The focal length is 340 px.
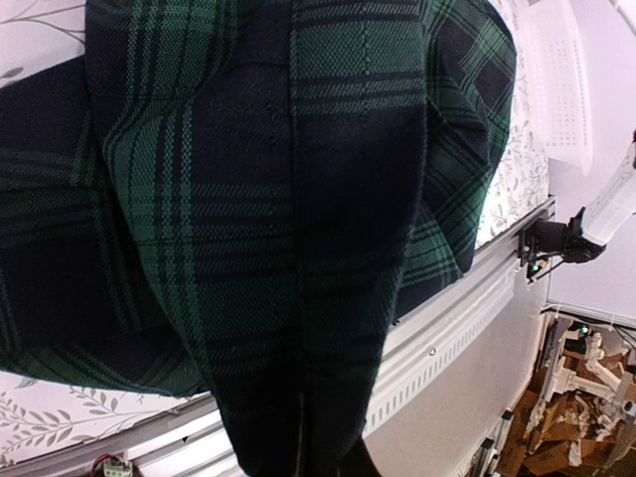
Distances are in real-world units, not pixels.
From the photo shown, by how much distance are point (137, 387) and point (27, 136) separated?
0.433 feet

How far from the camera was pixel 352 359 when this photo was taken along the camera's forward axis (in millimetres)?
88

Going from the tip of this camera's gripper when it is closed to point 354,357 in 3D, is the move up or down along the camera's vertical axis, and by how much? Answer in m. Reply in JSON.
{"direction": "up", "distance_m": 0.018}

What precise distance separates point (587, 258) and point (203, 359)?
2.033 feet

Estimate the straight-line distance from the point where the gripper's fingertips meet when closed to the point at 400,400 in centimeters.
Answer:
28.3

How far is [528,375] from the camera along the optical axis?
30.67 inches

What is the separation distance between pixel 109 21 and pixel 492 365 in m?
0.659

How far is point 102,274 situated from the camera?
13.1 cm

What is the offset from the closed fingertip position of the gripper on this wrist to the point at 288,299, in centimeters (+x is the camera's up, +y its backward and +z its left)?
(3.0, -1.6, 0.9)

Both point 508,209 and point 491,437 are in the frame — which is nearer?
point 508,209

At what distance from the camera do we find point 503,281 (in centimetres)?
47.1

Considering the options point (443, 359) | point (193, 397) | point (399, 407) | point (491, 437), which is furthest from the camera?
point (491, 437)

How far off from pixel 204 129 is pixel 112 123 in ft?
0.173

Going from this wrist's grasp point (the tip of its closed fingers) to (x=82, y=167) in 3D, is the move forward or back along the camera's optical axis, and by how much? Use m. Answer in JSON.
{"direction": "forward", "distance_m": 0.028}

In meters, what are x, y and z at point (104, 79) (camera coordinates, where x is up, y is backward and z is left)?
(0.067, -0.117, 0.091)

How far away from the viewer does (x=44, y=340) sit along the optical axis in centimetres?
11.5

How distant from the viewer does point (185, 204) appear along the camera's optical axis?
0.105 meters

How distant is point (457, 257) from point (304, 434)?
197mm

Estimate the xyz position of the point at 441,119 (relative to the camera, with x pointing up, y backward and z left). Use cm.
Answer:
(8.3, -22.4, -9.1)

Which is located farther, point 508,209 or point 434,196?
point 508,209

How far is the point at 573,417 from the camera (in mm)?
2861

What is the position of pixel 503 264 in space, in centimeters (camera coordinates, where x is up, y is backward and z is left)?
(-4.7, -46.9, -29.1)

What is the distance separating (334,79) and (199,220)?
0.065m

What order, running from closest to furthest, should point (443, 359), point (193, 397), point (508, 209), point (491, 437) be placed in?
1. point (193, 397)
2. point (443, 359)
3. point (508, 209)
4. point (491, 437)

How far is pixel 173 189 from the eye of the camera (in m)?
0.104

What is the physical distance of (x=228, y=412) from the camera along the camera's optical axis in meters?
0.099

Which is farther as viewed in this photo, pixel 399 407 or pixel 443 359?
pixel 443 359
